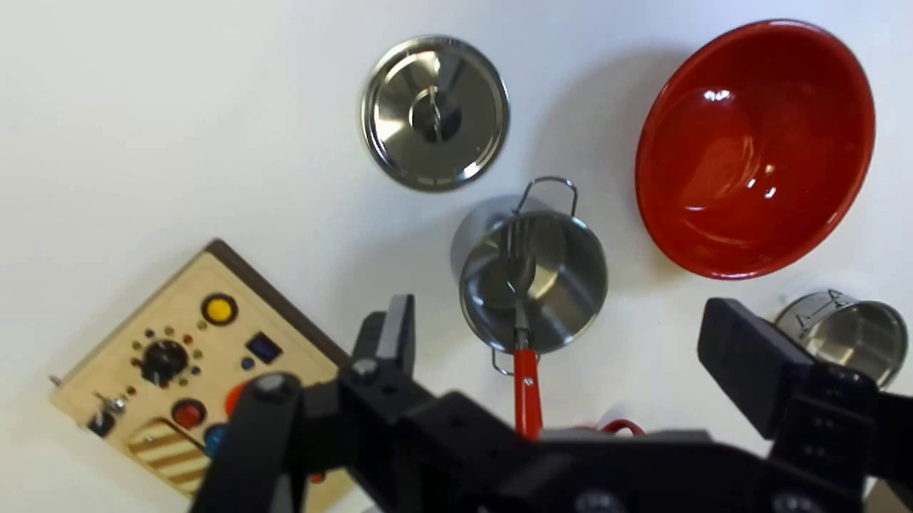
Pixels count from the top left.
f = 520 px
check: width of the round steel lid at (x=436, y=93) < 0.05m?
Nope.
